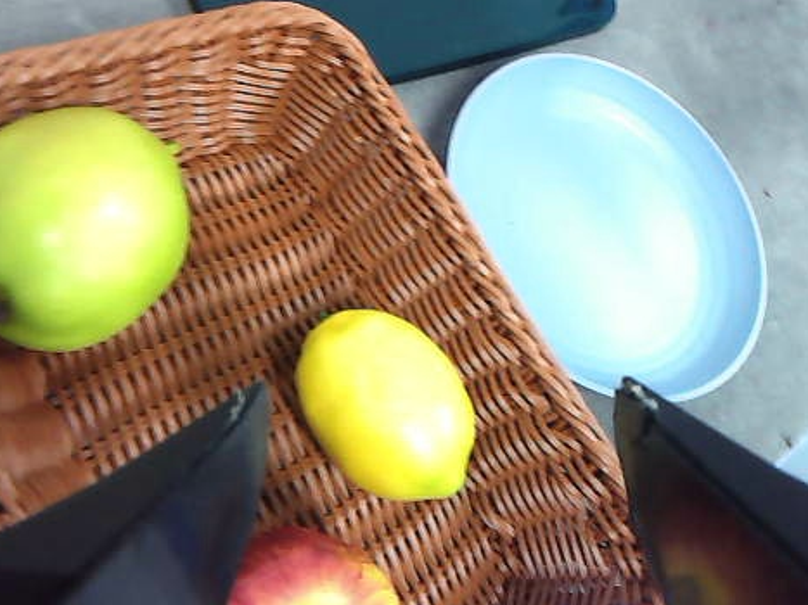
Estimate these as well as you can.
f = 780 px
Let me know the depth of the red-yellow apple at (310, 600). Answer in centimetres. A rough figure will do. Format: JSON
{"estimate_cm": 23}

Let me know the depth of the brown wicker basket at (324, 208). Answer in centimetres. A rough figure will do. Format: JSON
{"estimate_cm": 35}

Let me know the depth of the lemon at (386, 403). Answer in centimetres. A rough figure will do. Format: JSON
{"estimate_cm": 27}

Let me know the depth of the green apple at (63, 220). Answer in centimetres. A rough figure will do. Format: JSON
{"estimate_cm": 24}

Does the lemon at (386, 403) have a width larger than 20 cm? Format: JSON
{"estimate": false}

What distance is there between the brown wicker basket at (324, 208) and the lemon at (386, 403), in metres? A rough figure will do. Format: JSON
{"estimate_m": 0.11}

